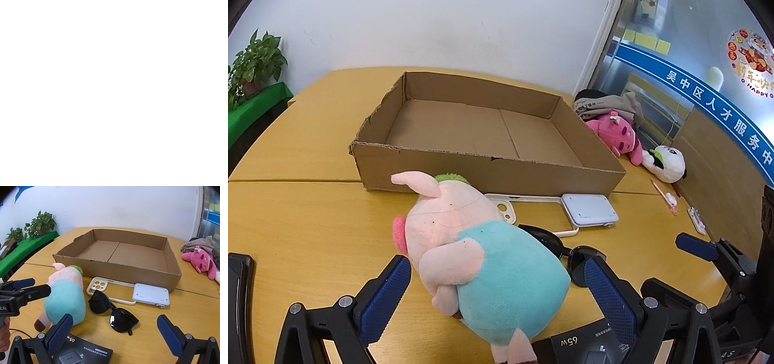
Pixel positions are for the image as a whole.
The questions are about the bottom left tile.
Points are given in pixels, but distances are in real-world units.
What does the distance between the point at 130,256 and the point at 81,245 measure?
0.842 feet

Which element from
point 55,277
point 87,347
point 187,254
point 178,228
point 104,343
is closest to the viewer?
point 87,347

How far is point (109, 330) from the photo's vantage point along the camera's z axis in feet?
0.68

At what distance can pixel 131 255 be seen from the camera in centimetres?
46.4

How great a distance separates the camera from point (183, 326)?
0.19m

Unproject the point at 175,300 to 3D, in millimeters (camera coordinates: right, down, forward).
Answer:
(205, 76, 261)

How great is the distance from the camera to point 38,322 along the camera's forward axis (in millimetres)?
136

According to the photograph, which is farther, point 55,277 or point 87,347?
point 55,277

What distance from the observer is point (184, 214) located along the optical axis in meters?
0.65

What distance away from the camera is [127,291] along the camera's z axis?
0.974ft

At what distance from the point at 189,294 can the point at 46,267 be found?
0.63m

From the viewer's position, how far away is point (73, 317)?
173 millimetres

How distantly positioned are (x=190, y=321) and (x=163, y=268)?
0.796 ft

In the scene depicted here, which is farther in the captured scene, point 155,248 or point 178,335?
point 155,248

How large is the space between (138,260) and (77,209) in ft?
3.29

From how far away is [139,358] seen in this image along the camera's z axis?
14.8 cm

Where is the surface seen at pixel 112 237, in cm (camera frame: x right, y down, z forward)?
(1.4, -23.0, 57.7)
